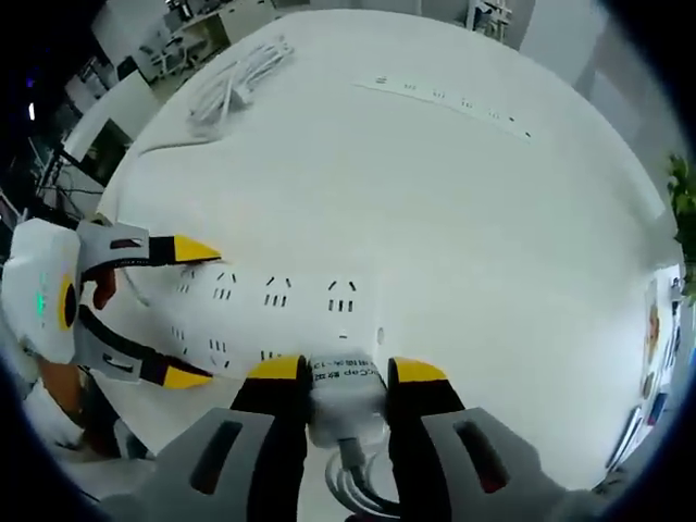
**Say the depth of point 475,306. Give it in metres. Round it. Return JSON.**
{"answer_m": 0.16}

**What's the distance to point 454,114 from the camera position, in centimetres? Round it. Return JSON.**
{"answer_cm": 22}

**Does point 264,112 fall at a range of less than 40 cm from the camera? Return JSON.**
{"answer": true}

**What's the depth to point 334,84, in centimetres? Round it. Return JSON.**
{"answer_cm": 25}

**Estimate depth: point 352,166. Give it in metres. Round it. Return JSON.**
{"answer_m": 0.20}

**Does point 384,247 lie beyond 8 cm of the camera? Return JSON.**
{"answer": true}

